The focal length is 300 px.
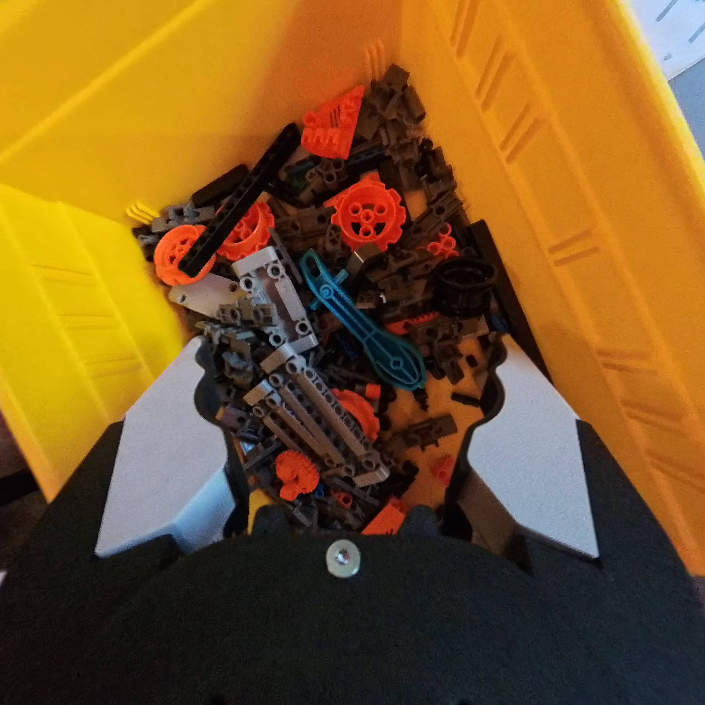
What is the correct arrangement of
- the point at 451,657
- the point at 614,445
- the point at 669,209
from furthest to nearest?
the point at 614,445, the point at 669,209, the point at 451,657

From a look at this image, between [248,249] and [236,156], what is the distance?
0.054 meters

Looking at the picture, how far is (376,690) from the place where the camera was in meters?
0.038

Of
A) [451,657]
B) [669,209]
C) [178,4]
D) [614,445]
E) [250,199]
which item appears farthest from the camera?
[250,199]

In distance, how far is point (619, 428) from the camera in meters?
0.132

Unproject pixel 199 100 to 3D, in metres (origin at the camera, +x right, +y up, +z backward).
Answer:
(-0.070, 0.115, -0.135)

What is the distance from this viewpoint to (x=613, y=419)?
133mm

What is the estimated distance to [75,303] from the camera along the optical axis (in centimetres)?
13.5

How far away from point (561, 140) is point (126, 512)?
0.156m

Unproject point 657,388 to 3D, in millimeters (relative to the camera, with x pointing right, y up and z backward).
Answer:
(108, -13, -105)

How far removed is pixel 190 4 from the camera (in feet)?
0.343

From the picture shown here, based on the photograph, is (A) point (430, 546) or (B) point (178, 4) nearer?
(A) point (430, 546)

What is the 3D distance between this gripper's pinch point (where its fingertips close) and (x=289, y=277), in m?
0.043

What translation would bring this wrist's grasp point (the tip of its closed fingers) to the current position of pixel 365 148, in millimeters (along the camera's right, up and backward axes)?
(8, 102, -16)

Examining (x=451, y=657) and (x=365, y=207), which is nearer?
(x=451, y=657)

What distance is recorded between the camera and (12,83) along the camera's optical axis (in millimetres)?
103

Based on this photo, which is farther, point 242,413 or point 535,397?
point 242,413

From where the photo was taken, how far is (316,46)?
0.445 ft

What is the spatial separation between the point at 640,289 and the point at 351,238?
119 mm

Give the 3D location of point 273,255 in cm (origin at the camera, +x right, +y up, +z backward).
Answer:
(-4.0, 4.9, -14.9)

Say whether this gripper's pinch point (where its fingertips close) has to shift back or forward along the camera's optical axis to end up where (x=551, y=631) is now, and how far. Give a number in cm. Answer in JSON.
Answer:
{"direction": "back", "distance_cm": 11.1}

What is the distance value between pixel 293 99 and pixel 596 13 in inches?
5.17

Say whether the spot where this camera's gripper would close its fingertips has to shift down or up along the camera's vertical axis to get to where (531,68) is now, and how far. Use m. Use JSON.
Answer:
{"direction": "up", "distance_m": 0.075}

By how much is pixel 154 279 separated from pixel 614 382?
245mm

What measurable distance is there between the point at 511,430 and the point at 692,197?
0.233 ft

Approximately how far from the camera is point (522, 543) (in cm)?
5.6

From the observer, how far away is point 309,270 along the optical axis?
0.543ft
